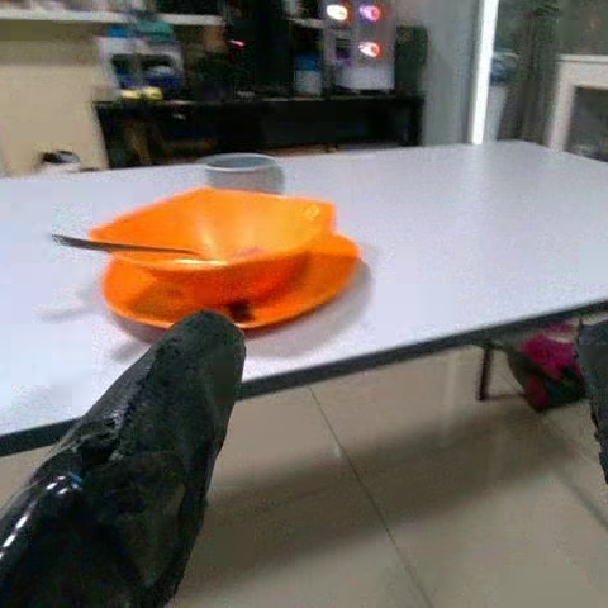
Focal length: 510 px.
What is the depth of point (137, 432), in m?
0.063
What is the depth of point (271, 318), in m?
0.361
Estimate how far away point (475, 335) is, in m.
0.377
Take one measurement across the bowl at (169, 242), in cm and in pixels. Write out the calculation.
Physical size ≈ 16.5 cm
Edge pixels: (90, 235), (305, 255)
Size in pixels = √((305 - 90)² + (255 - 235)²) = 216 px
